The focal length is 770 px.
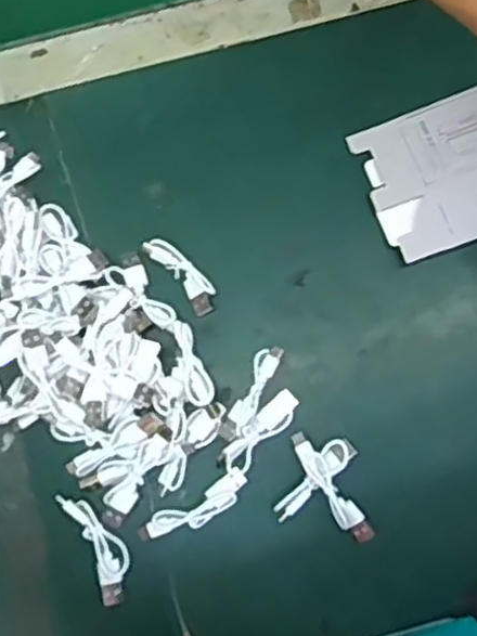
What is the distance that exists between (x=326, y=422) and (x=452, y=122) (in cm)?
21.4

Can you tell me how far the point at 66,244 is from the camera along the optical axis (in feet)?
1.678

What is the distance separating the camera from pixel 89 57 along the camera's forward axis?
0.537m

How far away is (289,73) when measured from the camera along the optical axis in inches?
21.58

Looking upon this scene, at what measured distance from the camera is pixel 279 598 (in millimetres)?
489

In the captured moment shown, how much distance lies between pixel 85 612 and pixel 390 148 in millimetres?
353

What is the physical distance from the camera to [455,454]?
19.40 inches

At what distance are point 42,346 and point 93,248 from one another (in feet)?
0.248

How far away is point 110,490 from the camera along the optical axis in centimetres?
48.8

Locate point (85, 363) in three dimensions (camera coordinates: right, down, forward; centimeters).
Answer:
(-9.3, 2.7, 47.4)

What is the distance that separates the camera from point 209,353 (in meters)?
0.503

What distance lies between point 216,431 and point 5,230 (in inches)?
7.35

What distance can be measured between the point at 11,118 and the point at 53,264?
0.365ft

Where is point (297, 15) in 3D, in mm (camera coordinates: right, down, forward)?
(42, -216, 531)

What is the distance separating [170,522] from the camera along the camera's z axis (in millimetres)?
489

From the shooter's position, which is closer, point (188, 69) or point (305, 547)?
point (305, 547)

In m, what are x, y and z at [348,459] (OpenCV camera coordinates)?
(0.068, 0.088, 0.483)

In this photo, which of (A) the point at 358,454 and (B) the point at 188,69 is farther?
(B) the point at 188,69

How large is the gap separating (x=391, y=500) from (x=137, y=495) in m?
0.159

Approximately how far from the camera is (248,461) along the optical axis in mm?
490
